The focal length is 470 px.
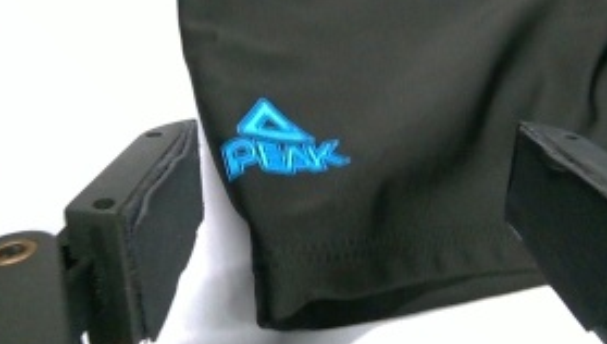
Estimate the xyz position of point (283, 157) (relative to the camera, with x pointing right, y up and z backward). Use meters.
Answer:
(-0.006, 0.004, -0.145)

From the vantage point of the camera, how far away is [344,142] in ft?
0.51

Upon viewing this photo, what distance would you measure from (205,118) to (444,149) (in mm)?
82

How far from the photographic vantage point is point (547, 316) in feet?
0.47

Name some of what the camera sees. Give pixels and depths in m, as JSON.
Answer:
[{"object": "small blue logo", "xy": [281, 140], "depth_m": 0.148}]

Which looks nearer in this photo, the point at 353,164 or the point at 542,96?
the point at 353,164

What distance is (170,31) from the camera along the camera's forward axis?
16.3 cm

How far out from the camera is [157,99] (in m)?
0.15

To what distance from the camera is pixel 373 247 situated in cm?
14.0

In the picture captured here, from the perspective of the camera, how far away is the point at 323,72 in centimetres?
17.0

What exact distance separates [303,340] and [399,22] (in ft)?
0.43

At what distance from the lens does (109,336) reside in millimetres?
71

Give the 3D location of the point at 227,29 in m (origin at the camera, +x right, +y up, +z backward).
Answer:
(-0.027, 0.051, -0.169)

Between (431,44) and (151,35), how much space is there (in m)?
0.11

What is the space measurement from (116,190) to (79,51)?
3.90 inches

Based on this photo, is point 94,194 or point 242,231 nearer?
point 94,194

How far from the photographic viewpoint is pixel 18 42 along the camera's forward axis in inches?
5.83

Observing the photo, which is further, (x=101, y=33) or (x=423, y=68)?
(x=423, y=68)
